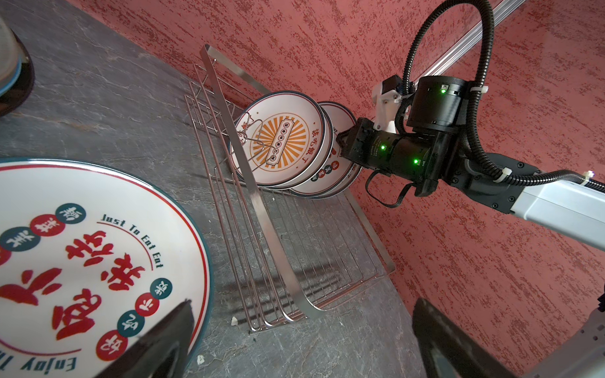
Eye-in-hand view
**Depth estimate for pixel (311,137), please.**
I'd say 14.8 in.

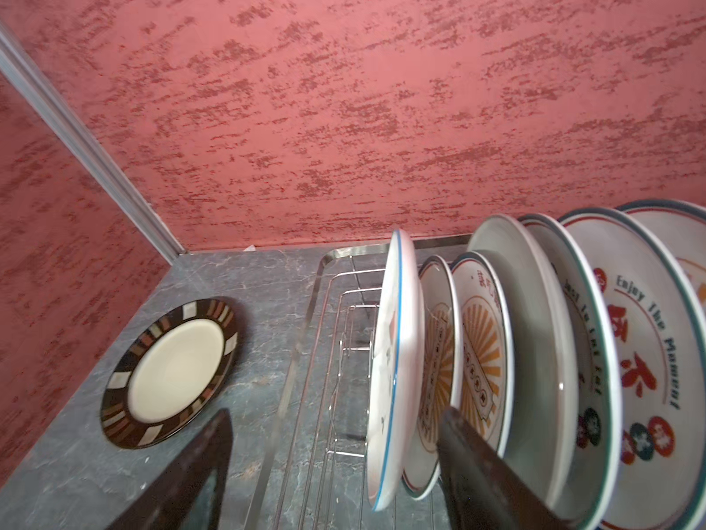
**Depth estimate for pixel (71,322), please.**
I'd say 20.6 in.

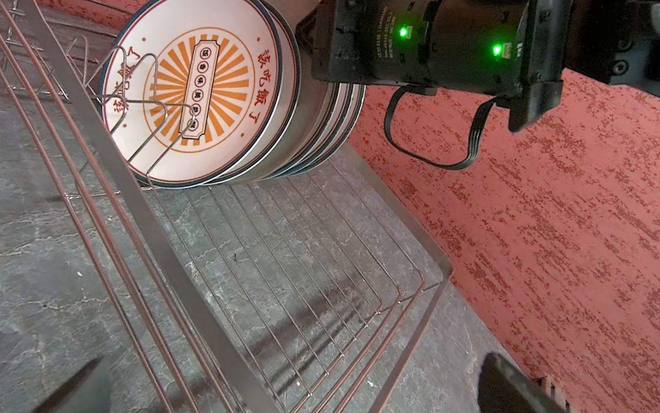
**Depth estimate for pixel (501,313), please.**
I'd say 30.0 in.

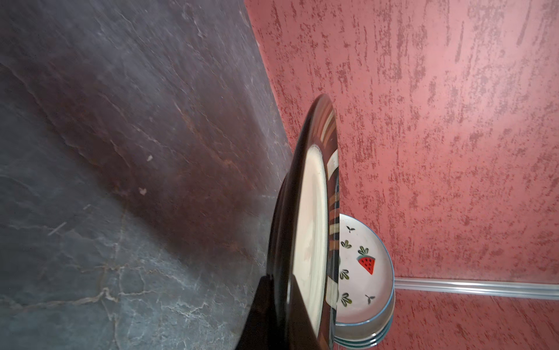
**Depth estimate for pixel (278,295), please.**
I'd say 2.7 in.

